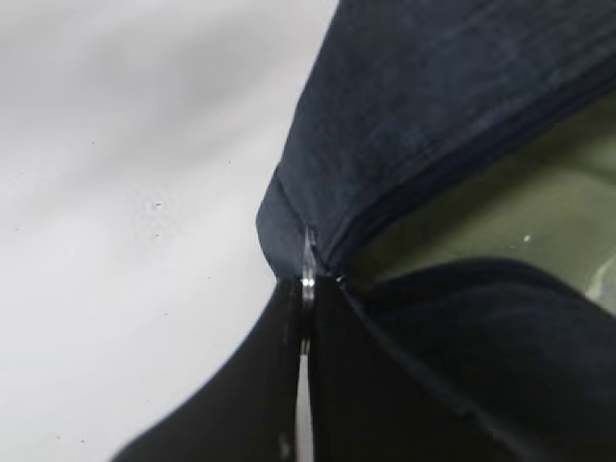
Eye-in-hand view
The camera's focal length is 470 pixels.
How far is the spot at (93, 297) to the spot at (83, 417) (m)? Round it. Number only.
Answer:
0.06
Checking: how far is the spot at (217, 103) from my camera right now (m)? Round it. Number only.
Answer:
0.31
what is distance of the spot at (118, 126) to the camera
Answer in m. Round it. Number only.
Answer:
0.30
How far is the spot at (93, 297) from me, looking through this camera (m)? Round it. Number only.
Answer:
0.24
